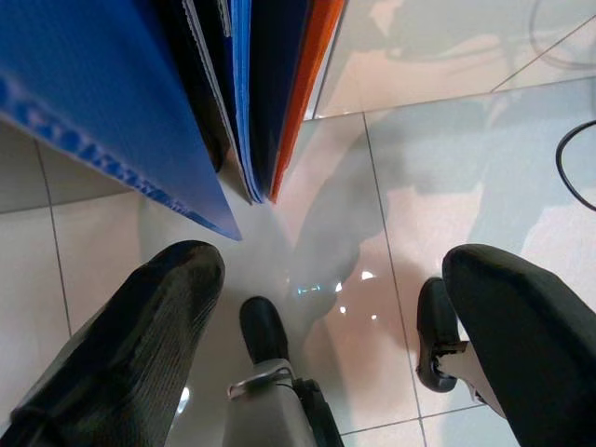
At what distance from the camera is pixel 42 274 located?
0.629 metres

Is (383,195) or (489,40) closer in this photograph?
(489,40)

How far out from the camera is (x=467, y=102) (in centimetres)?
67.9

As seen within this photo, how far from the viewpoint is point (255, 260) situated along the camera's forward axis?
2.143 feet

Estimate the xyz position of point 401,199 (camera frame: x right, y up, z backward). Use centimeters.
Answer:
(17.9, 4.5, -67.1)

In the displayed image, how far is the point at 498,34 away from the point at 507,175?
0.353 metres

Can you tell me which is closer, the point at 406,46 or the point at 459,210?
the point at 406,46

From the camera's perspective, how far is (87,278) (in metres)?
0.631

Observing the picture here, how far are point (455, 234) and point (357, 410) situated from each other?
13.93 inches

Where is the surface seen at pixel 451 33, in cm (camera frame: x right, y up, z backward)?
(14.5, 18.5, -36.2)

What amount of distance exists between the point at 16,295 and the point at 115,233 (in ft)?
0.632

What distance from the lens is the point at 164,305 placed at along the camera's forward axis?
0.069 meters

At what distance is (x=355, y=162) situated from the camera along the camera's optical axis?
0.668 m

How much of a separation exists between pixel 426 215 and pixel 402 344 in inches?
9.15

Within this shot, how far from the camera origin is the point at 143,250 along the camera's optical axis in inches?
25.12

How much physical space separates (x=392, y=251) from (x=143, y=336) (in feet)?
2.084

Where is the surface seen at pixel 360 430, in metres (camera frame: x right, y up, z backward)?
(0.104, -0.357, -0.654)

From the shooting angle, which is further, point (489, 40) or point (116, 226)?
point (116, 226)

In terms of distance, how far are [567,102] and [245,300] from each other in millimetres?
686

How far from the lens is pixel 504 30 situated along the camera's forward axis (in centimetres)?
37.8

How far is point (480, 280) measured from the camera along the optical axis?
86 millimetres
